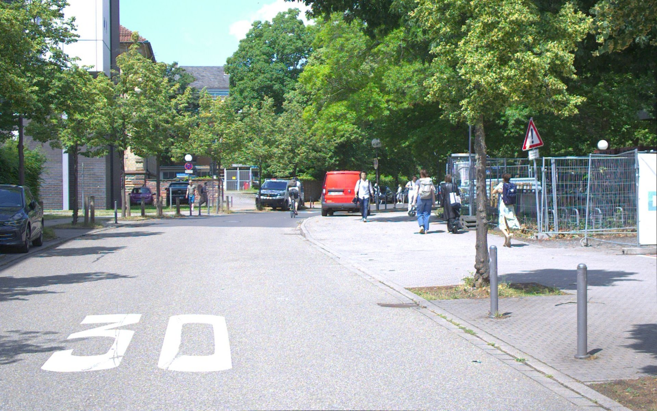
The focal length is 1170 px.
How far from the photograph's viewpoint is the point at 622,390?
28.5 ft

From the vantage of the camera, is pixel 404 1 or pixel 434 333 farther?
pixel 404 1

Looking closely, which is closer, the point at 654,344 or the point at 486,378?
the point at 486,378

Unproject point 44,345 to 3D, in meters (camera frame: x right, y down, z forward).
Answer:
(-2.60, 1.32, 10.85)

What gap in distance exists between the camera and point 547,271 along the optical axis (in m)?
19.1

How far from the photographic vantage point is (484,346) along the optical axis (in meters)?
11.2

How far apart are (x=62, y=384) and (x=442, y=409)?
2.77 m

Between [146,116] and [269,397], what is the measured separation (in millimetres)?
38843

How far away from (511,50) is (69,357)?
6796 millimetres

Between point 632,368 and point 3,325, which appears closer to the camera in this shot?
point 632,368

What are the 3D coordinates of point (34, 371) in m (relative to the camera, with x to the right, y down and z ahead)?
(-2.33, 1.35, 9.36)

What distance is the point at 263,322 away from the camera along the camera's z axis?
12774mm

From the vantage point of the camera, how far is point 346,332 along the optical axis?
12.0m

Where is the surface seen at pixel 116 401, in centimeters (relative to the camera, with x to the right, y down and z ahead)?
(-144, 137, 807)

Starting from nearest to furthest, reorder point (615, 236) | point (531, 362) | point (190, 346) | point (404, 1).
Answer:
point (531, 362) < point (190, 346) < point (615, 236) < point (404, 1)

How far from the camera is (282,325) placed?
12.5 metres

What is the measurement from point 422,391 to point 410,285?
871cm

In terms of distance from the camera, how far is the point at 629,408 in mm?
8095

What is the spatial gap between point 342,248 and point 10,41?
8440mm

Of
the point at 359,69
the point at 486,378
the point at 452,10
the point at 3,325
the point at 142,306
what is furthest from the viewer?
the point at 359,69

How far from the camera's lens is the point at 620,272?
18.6 meters

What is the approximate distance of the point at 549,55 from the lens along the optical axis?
578 inches

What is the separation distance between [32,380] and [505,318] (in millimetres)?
5712
